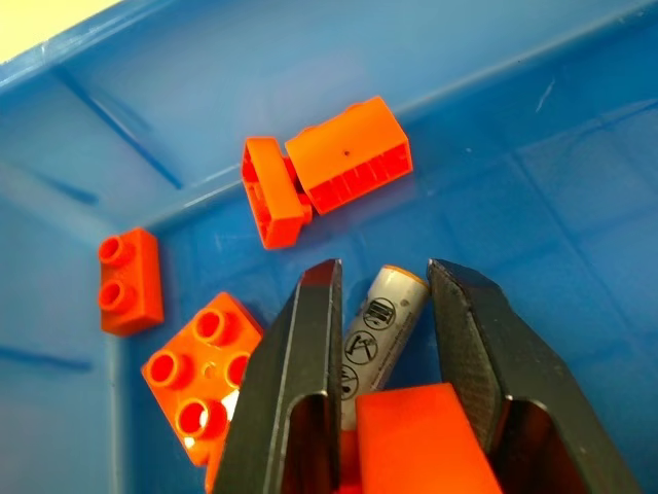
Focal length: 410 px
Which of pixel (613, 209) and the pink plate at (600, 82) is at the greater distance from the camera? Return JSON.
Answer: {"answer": null}
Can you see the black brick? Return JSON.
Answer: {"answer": false}
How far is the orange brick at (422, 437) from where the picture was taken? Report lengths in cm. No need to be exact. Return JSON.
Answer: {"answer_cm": 6}
